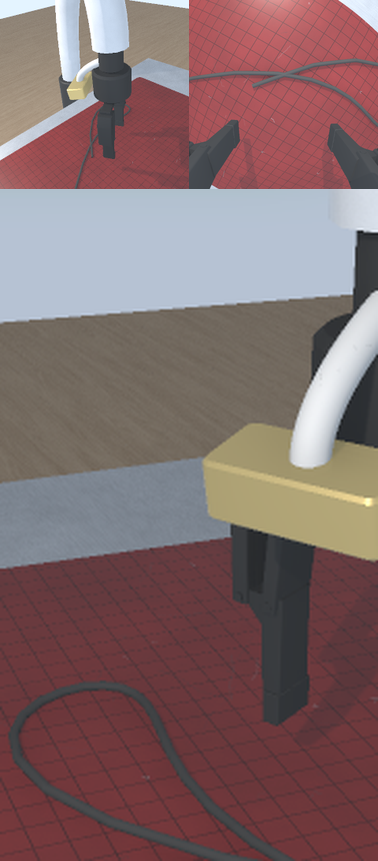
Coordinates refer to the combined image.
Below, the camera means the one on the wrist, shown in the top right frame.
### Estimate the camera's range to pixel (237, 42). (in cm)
~14.2 centimetres

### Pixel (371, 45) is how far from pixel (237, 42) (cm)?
~16.2 centimetres

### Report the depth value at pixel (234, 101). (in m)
~0.155 metres

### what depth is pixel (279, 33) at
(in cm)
~13.9 centimetres

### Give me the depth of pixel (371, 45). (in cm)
~13.9 centimetres

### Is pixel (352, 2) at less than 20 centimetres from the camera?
yes

